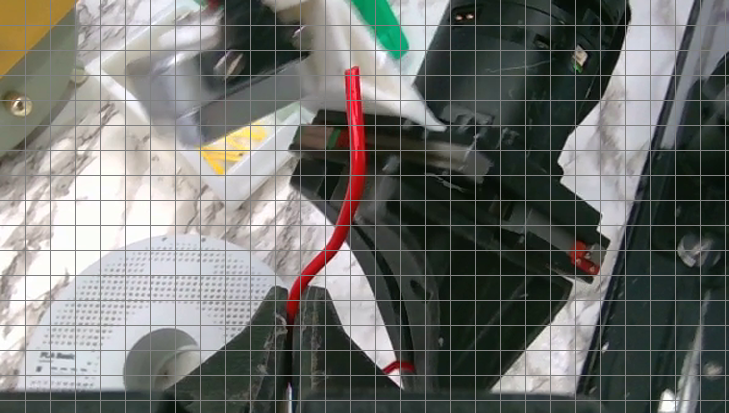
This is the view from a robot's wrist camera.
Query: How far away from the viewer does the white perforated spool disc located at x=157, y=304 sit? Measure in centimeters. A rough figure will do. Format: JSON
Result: {"estimate_cm": 36}
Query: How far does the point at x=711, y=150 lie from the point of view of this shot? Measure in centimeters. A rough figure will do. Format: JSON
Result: {"estimate_cm": 45}
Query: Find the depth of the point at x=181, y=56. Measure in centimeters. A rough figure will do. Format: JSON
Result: {"estimate_cm": 12}
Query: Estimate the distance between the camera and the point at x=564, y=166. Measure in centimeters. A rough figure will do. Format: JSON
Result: {"estimate_cm": 50}
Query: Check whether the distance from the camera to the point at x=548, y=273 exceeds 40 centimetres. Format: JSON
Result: {"estimate": false}
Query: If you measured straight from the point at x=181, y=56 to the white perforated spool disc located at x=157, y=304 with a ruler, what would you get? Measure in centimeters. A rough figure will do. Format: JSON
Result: {"estimate_cm": 28}
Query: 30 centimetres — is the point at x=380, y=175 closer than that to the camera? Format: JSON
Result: {"estimate": true}
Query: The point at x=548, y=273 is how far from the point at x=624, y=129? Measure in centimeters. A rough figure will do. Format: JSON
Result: {"estimate_cm": 39}
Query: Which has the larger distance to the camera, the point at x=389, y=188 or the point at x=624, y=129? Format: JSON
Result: {"estimate": "point at x=624, y=129"}
